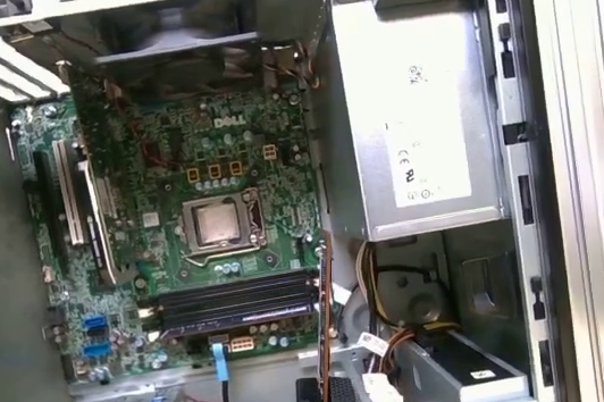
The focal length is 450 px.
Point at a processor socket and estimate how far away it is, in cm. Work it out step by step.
Location: (221, 224)
Endpoints: (184, 230), (260, 217)
Size in the image = √((260 - 184)² + (230 - 217)²) = 77 px
Physical size ≈ 6.6 cm
Distance from the camera = focal length × physical size / size in the image = 450 × 6.6 / 77 = 38.6 cm
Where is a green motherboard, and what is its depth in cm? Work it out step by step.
Location: (201, 183)
Endpoints: (36, 237), (317, 188)
Size in the image = √((317 - 36)² + (237 - 188)²) = 285 px
Physical size ≈ 24.5 cm
Distance from the camera = focal length × physical size / size in the image = 450 × 24.5 / 285 = 38.7 cm
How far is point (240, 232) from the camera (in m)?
0.384
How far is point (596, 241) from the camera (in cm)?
41.4
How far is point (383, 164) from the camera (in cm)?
24.6
